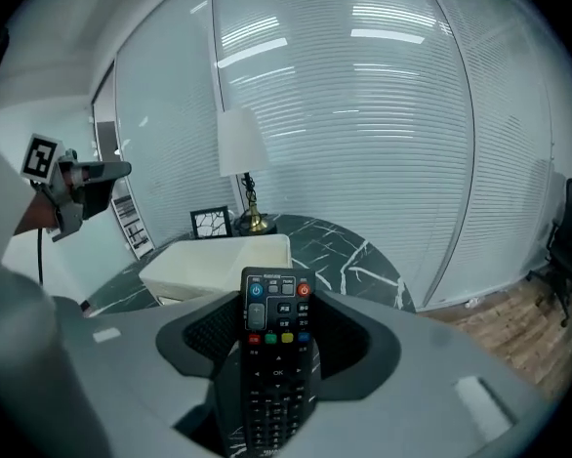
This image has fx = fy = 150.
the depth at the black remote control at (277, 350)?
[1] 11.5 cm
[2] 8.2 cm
2
